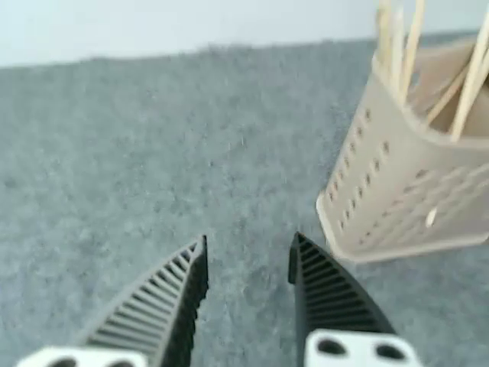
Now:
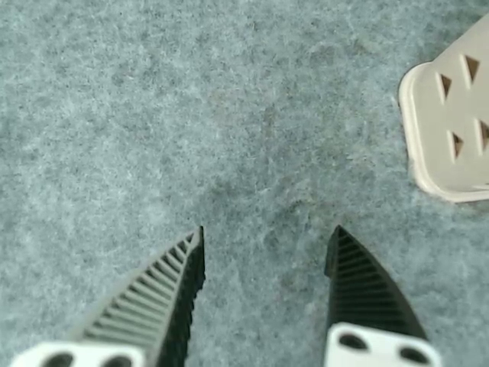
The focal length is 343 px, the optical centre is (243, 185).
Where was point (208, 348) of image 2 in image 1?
[211, 363]
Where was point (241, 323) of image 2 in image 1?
[231, 345]
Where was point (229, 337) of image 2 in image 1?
[224, 355]
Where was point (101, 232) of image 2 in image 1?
hidden
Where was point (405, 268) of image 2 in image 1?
hidden
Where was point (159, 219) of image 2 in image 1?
hidden
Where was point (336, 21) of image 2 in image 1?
[279, 172]
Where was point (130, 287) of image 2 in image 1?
on the gripper
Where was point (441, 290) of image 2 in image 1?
hidden
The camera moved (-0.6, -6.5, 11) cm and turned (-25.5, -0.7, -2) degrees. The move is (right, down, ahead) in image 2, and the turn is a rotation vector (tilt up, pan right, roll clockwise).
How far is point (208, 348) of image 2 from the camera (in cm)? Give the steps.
Same point in image 1: (211, 363)
Lens distortion: small
Without the rotation = (211, 363) rotated by (25.5, 0.7, 2) degrees = (216, 196)
Disparity in y = 196 - 348 = -152 px
Pixels from centre = 196 - 185 = 11 px
Depth = (focal length * move down - pixels from centre * move ahead) / disparity = (343 * (-6.5) - 11 * 11) / (-152) = (-2229.5 - 121) / (-152) = -2350.5 / (-152) = 15.5 cm
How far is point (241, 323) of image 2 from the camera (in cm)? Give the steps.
Same point in image 1: (231, 345)
Lens distortion: small
Without the rotation = (231, 345) rotated by (25.5, 0.7, 2) degrees = (234, 182)
Disparity in y = 182 - 323 = -141 px
Pixels from centre = 182 - 185 = -3 px
Depth = (focal length * move down - pixels from centre * move ahead) / disparity = (343 * (-6.5) - (-3) * 11) / (-141) = (-2229.5 - (-33)) / (-141) = -2196.5 / (-141) = 15.6 cm
